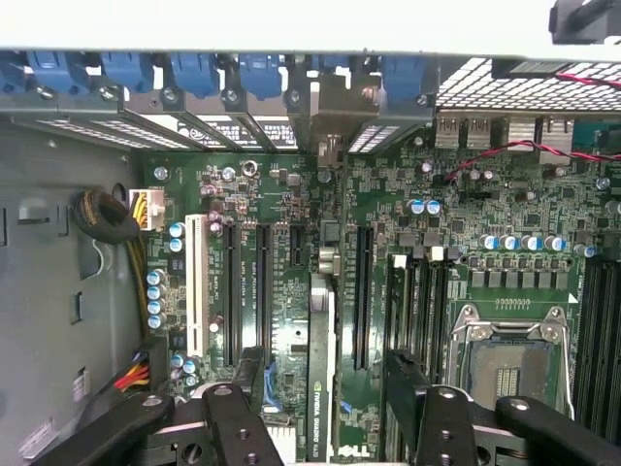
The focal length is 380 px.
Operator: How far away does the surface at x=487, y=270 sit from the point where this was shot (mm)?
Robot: 237 mm
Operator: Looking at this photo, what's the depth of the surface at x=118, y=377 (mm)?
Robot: 206 mm
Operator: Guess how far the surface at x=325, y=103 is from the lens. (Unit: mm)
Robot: 125 mm
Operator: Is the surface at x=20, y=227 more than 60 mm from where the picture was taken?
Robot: yes
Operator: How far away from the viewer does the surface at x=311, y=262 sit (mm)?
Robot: 238 mm
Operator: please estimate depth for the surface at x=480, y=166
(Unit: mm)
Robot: 230 mm
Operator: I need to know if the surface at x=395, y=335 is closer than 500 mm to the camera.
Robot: yes
